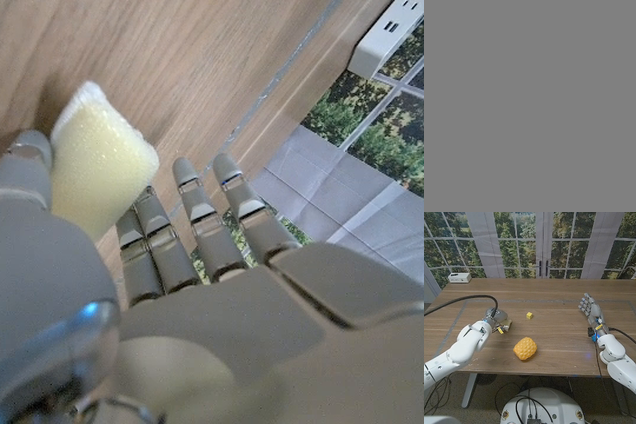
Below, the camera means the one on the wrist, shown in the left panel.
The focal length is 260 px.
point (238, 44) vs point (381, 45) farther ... point (381, 45)
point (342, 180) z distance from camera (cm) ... 57
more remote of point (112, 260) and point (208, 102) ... point (112, 260)
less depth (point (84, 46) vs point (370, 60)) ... point (84, 46)
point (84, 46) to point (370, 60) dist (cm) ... 54
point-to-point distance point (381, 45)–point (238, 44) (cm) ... 39
